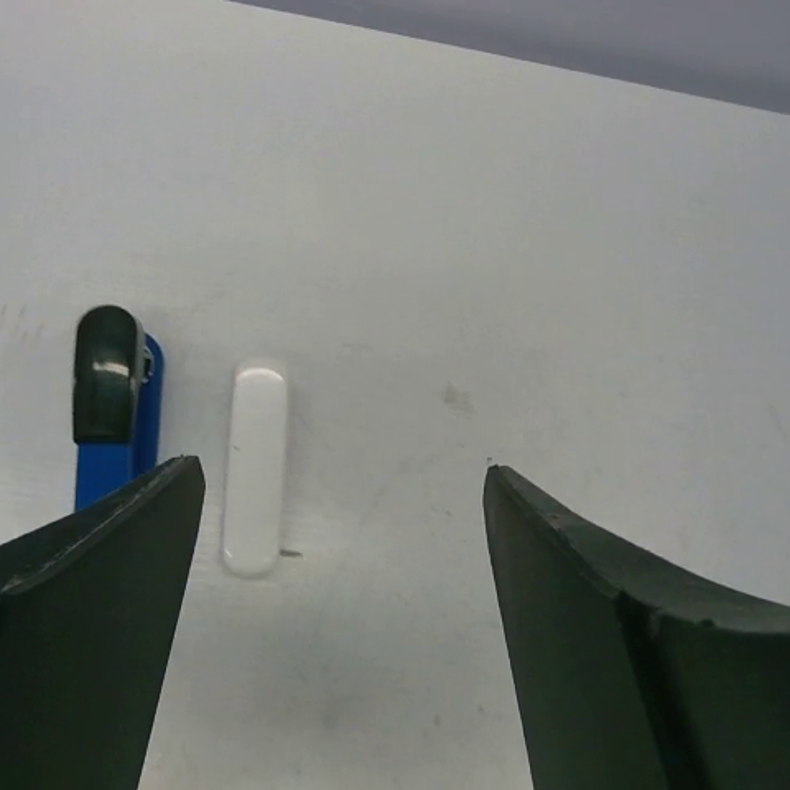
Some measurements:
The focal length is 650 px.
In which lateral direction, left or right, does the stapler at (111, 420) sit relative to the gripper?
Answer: left
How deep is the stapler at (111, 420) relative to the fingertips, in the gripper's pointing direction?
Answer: around 92 millimetres
